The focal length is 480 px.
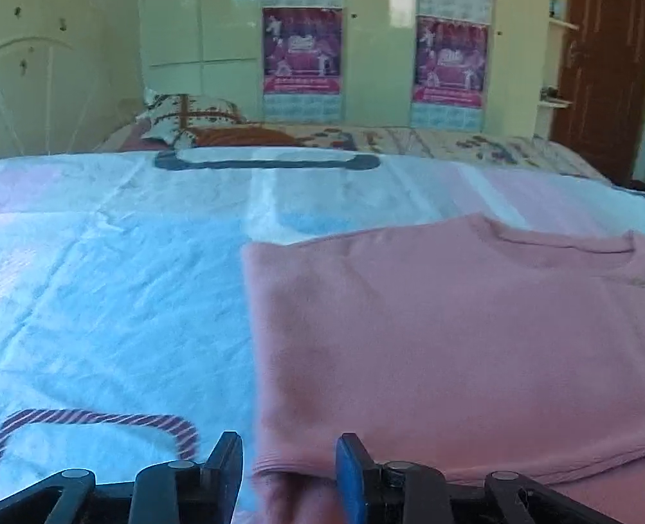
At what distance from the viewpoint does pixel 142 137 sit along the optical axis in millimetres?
1485

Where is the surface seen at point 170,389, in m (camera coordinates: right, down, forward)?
(-0.077, 0.063, 0.227)

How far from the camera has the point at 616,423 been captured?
214 mm

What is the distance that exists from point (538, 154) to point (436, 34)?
3.002ft

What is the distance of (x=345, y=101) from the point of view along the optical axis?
93.82 inches

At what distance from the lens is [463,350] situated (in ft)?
0.856

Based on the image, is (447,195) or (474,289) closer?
(474,289)

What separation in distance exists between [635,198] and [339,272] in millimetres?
449

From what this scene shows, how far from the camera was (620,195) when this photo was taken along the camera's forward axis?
52.1 cm

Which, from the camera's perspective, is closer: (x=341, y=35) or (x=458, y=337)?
(x=458, y=337)

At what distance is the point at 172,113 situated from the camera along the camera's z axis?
154.4cm

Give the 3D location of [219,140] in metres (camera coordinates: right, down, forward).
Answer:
(-0.286, -0.350, 1.319)

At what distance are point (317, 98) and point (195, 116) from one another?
991mm

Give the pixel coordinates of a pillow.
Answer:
(196, 119)

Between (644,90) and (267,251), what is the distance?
3.717 metres

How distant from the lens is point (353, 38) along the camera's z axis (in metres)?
2.234

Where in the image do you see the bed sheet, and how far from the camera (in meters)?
[35, 321], 0.265 meters

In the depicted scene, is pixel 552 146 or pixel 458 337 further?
pixel 552 146

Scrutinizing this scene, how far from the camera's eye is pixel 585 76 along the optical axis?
9.146 ft
